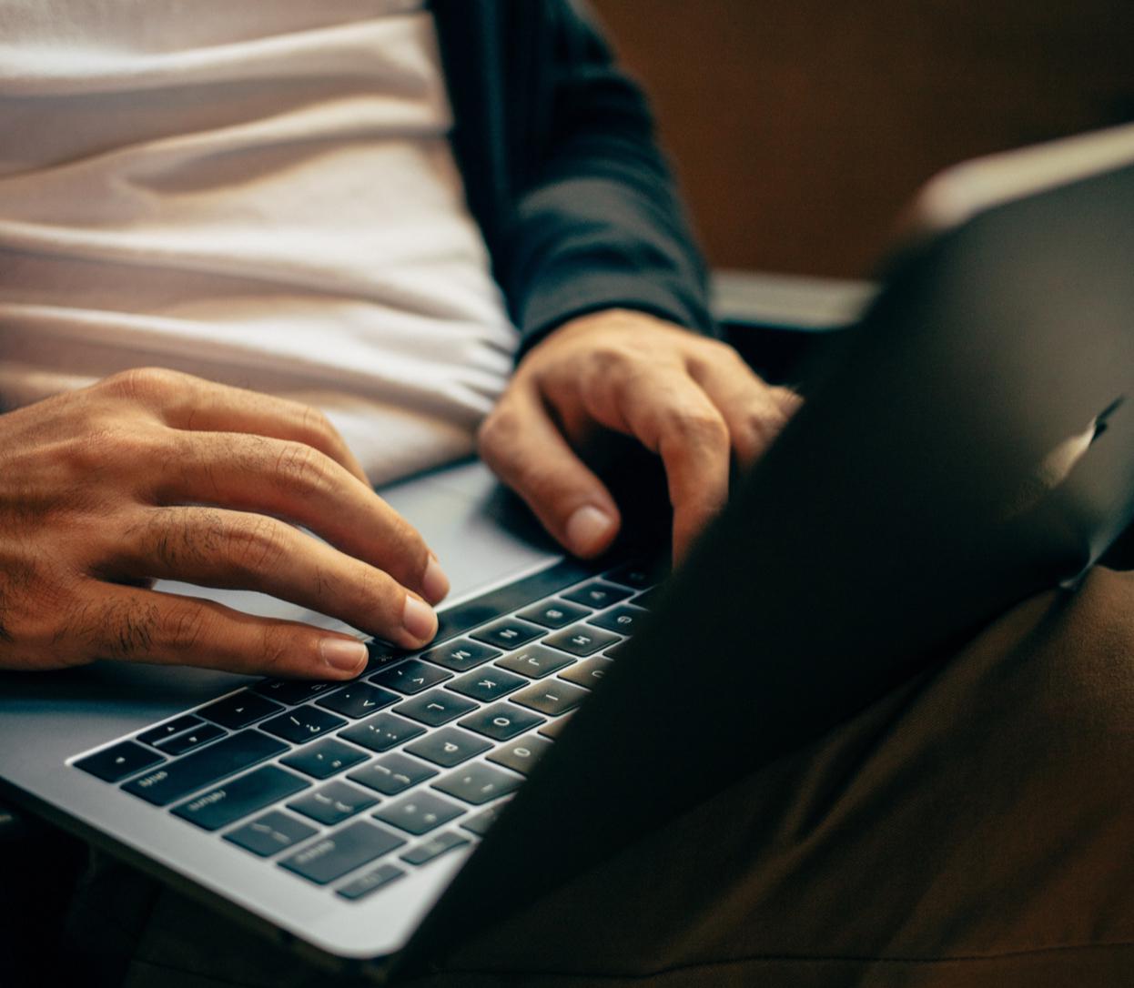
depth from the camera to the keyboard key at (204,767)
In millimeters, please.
398 millimeters
